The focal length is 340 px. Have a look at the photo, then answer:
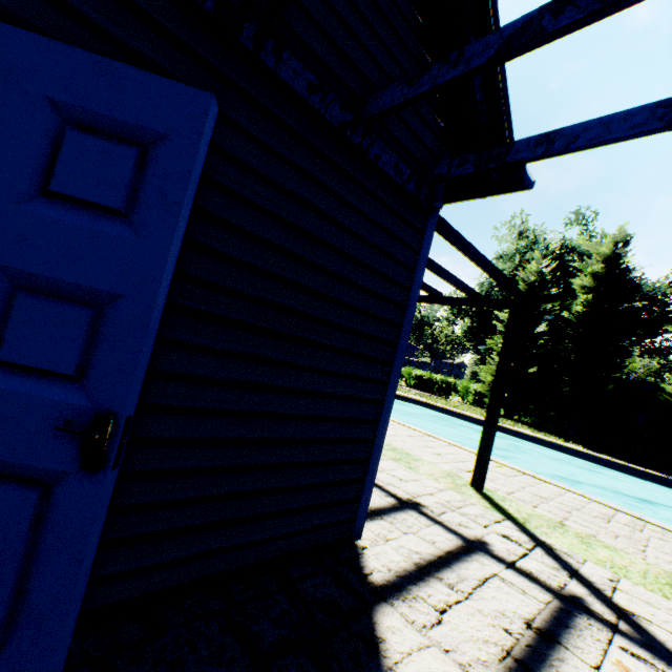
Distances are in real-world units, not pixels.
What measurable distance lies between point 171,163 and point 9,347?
73 cm

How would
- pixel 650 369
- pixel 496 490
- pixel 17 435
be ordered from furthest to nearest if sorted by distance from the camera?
1. pixel 650 369
2. pixel 496 490
3. pixel 17 435

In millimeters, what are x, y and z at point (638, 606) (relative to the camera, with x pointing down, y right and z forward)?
(2359, 2643, 2932)

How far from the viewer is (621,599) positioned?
2.98 m

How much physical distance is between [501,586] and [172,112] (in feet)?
12.1

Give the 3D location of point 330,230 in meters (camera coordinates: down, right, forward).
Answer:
(-0.71, -0.04, 2.25)

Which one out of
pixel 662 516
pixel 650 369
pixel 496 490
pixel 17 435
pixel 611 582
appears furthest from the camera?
pixel 650 369

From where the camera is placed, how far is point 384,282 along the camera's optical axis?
269 cm

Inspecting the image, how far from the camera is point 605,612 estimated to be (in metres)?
2.71

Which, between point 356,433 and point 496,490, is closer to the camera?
point 356,433

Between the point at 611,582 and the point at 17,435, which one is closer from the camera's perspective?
the point at 17,435

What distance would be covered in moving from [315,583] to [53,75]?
2795mm

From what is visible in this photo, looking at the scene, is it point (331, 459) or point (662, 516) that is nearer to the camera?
point (331, 459)

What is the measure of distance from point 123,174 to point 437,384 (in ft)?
106

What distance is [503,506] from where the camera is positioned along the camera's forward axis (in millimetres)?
4688

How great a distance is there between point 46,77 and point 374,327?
215 centimetres

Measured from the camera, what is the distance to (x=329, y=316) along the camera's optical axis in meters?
2.34

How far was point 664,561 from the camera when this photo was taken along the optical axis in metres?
4.13

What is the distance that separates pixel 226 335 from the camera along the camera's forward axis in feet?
6.09

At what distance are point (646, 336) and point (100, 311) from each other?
55.0 meters

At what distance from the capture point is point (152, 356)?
1.62 meters

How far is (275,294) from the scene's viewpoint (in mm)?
2031

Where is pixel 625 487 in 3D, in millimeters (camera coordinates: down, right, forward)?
(5983, 11407, 13250)
